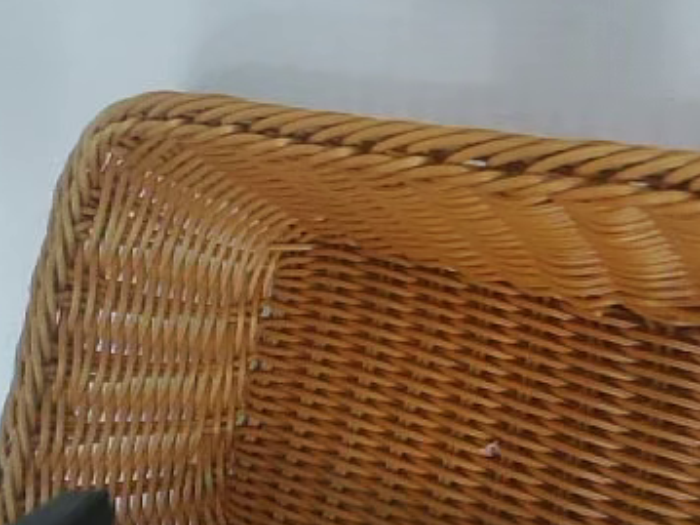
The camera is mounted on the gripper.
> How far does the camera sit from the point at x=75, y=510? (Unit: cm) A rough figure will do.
11 centimetres.
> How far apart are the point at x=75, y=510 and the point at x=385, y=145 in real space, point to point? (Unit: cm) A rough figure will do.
17 centimetres.
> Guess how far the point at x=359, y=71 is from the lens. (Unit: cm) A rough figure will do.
39 centimetres.
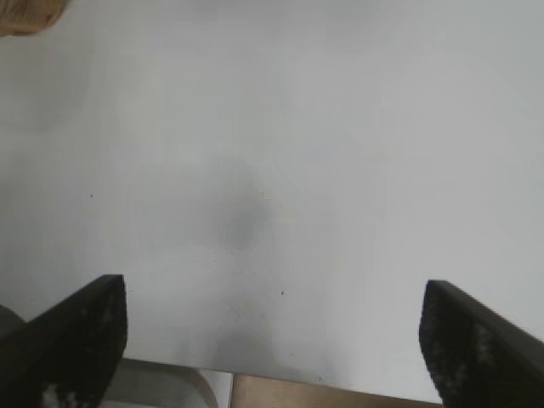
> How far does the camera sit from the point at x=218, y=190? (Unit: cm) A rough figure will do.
32 centimetres.
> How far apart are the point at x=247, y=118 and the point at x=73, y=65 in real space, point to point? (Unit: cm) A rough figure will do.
14 centimetres.
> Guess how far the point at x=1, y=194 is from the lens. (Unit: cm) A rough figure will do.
32 centimetres.
